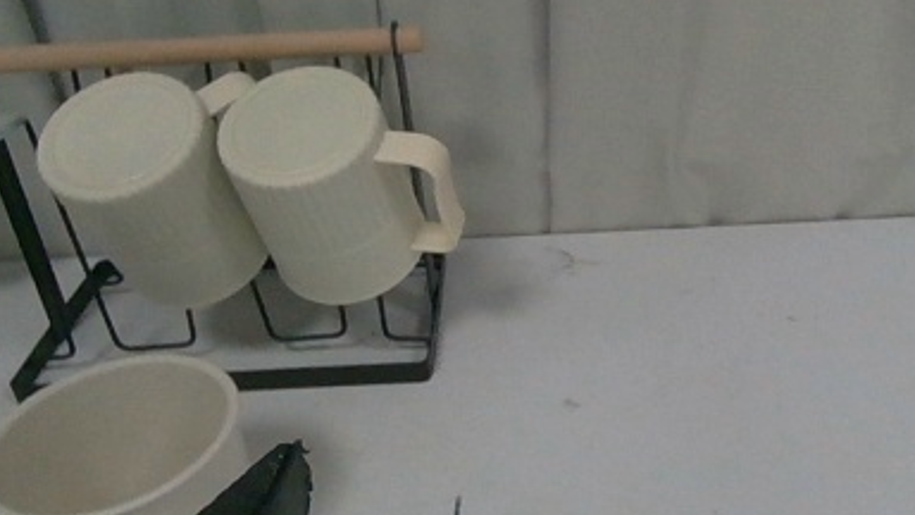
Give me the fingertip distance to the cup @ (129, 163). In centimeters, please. 38.5 centimetres
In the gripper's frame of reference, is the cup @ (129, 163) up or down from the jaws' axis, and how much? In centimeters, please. down 11.2 centimetres
